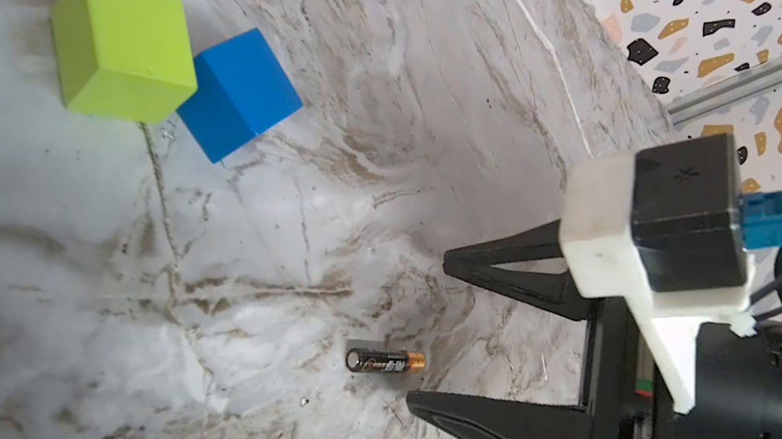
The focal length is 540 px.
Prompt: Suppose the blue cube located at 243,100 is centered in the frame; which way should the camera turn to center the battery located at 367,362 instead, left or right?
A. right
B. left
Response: A

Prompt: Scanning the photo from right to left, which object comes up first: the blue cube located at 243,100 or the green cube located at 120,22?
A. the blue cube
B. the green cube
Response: A

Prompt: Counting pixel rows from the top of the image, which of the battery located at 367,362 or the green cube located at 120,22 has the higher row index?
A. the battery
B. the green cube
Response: A

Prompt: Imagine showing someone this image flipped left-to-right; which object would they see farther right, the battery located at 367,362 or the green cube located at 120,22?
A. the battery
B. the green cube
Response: B

